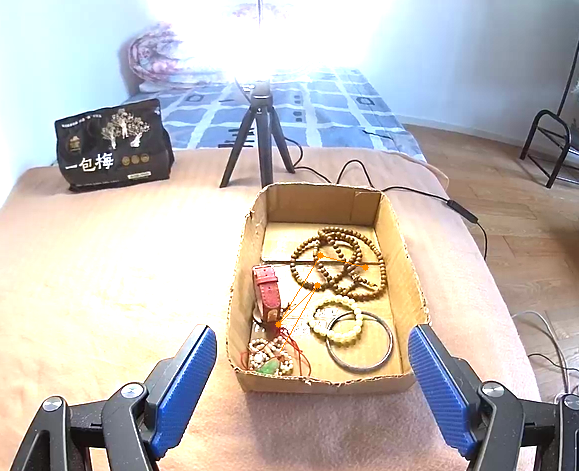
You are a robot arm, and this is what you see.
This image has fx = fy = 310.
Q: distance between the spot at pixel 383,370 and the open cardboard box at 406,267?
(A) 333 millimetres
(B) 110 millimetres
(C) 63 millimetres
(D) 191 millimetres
B

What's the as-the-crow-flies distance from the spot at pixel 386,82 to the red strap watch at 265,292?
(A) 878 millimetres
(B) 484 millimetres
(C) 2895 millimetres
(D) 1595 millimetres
D

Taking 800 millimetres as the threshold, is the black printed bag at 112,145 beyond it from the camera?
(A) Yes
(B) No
B

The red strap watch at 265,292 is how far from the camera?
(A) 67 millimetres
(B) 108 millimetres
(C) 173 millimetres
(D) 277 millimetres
D

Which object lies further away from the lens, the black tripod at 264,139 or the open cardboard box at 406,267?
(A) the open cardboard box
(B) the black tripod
B

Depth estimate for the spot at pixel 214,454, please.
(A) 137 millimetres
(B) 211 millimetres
B

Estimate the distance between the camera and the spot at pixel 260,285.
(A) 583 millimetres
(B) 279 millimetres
B

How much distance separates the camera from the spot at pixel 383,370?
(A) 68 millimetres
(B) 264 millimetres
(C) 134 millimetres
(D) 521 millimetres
B

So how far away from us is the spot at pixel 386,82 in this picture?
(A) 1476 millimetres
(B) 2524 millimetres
A

